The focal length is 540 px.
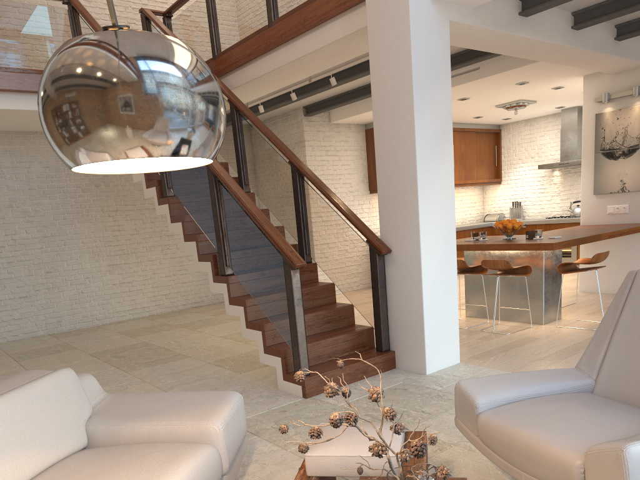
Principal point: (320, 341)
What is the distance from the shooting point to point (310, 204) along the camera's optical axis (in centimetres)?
518

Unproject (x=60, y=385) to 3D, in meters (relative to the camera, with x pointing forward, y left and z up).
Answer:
(2.60, 1.24, -0.21)

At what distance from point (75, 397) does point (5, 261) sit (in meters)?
6.07

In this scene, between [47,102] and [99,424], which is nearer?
[47,102]

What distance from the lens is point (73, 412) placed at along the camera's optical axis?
103 inches

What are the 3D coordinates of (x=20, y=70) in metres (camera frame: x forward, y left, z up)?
(6.20, 3.41, 3.08)

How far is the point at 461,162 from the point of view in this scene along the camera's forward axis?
10406 millimetres

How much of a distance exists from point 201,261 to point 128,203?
418cm

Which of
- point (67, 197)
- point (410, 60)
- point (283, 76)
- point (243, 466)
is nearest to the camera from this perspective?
point (243, 466)

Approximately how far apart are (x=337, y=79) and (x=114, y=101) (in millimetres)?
6459

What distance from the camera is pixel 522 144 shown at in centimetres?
1071

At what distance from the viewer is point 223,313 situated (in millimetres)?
8582

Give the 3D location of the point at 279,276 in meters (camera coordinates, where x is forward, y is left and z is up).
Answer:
(4.25, 0.32, 0.51)

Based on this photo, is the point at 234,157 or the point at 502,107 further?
the point at 502,107

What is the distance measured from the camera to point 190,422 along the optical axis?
2.57m

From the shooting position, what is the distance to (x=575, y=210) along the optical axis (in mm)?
9672

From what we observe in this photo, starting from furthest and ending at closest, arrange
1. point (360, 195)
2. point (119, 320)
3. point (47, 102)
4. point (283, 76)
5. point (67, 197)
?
point (360, 195) → point (119, 320) → point (67, 197) → point (283, 76) → point (47, 102)

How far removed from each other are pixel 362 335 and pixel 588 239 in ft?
8.83

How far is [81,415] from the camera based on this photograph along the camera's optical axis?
2.66 m

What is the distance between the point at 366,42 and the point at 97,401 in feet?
13.2

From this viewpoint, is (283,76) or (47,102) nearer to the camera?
(47,102)

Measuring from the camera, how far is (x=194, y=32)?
6.72 meters

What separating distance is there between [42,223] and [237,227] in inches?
185
